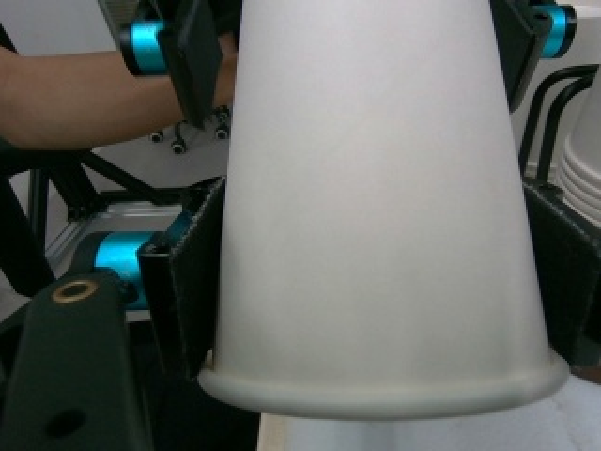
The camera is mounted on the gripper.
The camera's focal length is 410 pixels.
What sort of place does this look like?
An indoor workspace or lab

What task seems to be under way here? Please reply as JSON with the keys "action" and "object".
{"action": "gripping and moving", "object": "upside-down white cup"}

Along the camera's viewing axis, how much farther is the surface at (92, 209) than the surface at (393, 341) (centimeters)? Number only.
160.9

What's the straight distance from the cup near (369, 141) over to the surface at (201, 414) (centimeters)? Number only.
35.1

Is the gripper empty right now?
No, it is holding something white between its jaws.

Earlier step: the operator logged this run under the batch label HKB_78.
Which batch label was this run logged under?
The run was logged under the batch label HKB_78.

